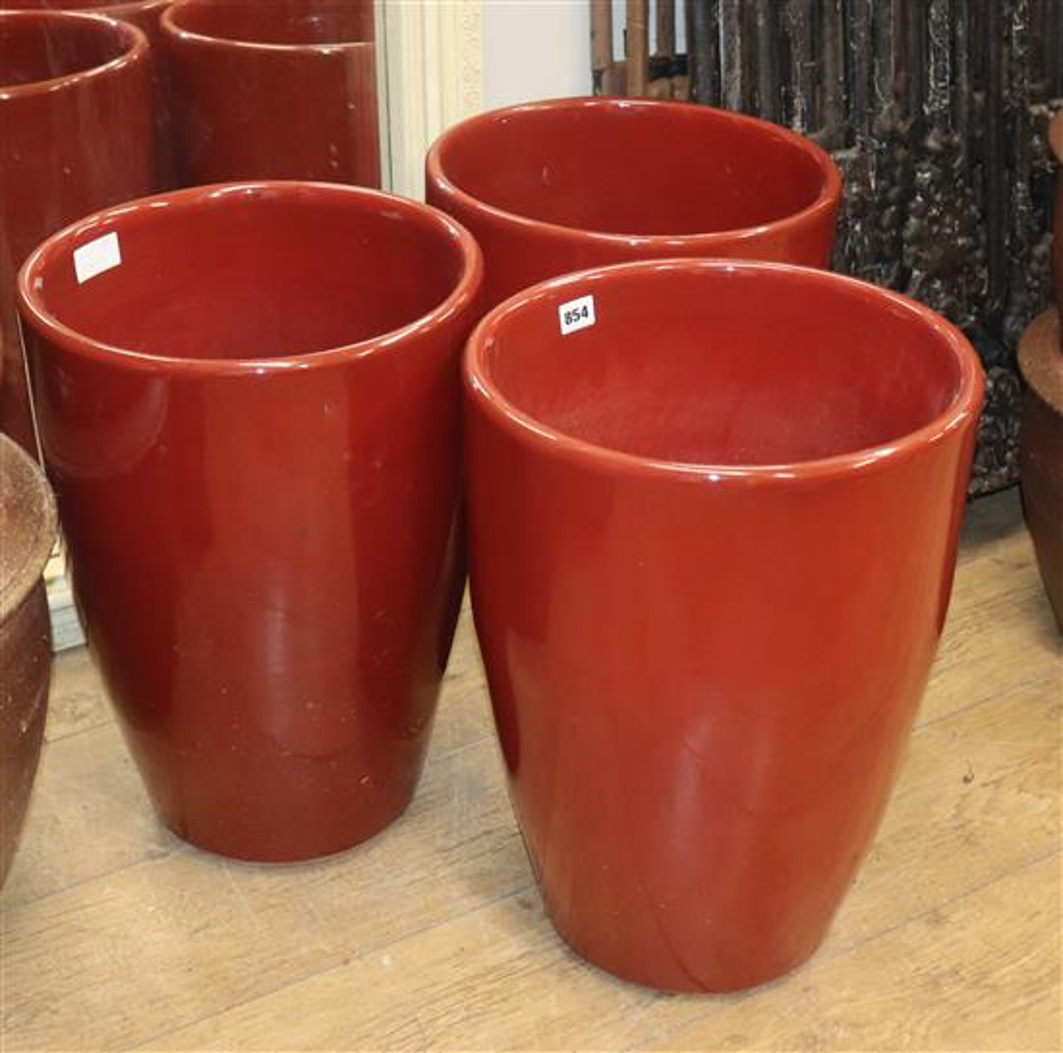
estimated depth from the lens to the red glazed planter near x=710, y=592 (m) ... 1.877
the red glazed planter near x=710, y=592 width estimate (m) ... 0.345
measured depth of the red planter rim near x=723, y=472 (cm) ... 183.9
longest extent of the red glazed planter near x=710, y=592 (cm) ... 52.9
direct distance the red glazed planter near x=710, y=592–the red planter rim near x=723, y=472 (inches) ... 3.6
